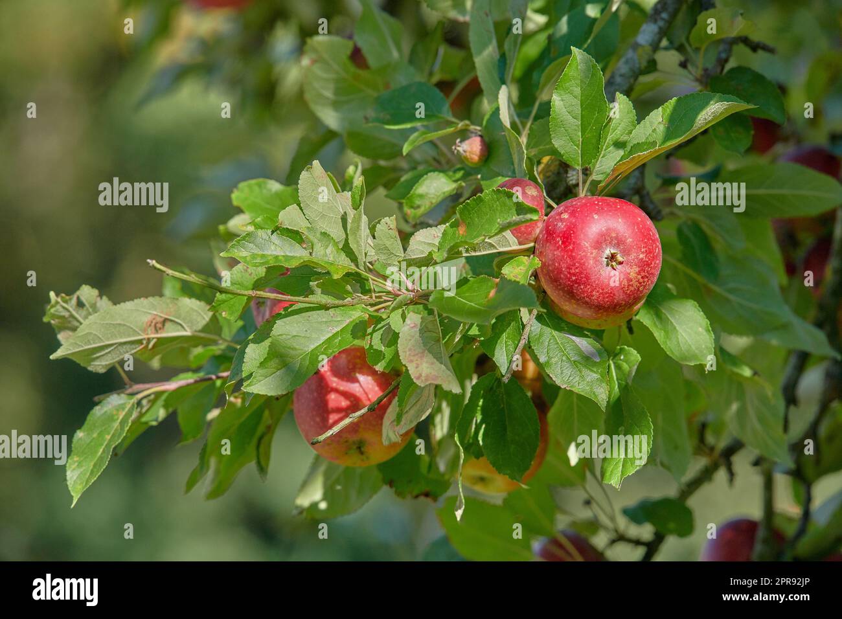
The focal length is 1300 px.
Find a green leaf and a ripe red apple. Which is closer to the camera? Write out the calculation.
Green leaf: pixel (137, 332), depth ≈ 73.8 cm
Ripe red apple: pixel (597, 260), depth ≈ 61.9 cm
Comparison: 61.9 < 73.8
Closer to the camera: ripe red apple
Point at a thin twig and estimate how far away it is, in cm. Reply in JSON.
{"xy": [162, 386], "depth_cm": 75.9}
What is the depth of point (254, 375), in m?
0.63
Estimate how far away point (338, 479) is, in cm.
85.2
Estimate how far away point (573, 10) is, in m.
0.78
